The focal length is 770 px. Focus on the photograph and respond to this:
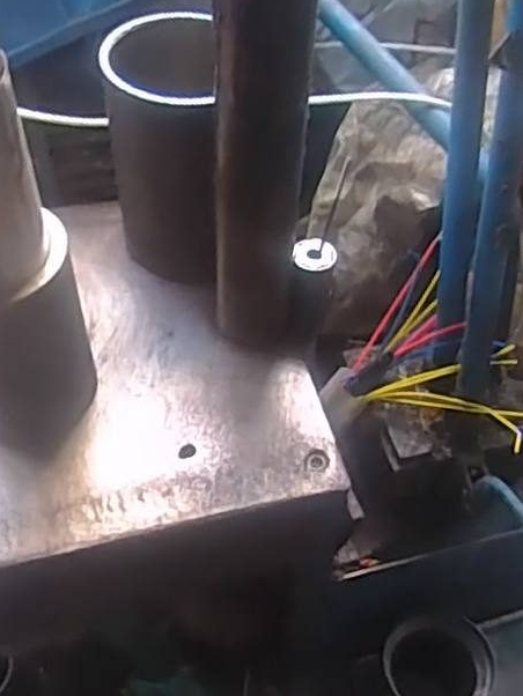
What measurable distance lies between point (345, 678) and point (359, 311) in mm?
435

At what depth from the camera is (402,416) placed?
0.750 metres

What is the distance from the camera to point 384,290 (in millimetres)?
821

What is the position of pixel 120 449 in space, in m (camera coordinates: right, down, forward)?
(-0.111, 0.082, 0.613)

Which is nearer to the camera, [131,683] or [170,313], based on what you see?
[170,313]

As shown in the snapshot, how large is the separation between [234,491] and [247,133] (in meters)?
0.261

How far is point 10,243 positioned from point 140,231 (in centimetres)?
22.9

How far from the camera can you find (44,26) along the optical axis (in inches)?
29.19

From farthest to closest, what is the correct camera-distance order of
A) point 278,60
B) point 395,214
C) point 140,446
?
point 395,214 > point 140,446 > point 278,60

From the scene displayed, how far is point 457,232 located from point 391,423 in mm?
196

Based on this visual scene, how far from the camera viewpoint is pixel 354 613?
88.5cm

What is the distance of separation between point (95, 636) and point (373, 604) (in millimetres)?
322

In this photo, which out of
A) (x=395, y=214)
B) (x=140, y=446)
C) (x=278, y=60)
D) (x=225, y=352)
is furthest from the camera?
(x=395, y=214)

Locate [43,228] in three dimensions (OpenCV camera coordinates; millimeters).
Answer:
(-143, -77, 529)

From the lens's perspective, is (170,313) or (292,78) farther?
(170,313)

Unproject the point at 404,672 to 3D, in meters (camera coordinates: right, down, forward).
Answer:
(0.182, 0.413, 0.933)

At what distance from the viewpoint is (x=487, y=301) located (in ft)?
2.069

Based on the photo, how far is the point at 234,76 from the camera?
0.509 metres

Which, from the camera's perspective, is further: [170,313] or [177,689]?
[177,689]

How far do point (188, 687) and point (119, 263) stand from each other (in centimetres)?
47.3

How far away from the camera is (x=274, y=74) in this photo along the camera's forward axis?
1.690 feet

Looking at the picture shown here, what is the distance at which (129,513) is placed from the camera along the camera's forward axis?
1.888ft

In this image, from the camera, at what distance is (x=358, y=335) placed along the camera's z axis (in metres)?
0.836
